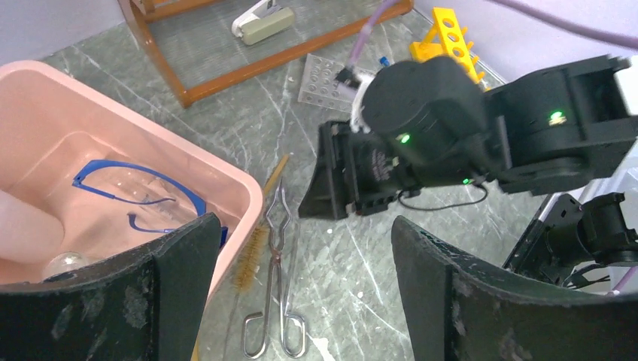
Which of these two is further from the camera: pixel (282, 76), pixel (228, 298)? -> pixel (282, 76)
does pixel (148, 74) exceed 60 centimetres in distance from the camera -> Nope.
Estimate the camera's range to pixel (472, 120). Give it in cm. A rough figure will do. -> 21
Estimate how far from the lens pixel (163, 137) is. Give it in cm. A rough figure will do. -> 31
From the camera, how far is pixel (253, 20)? Give it in cm. A rough figure will do. -> 53
depth from camera for pixel (28, 19)
Give it in cm. A rough figure will do. -> 43
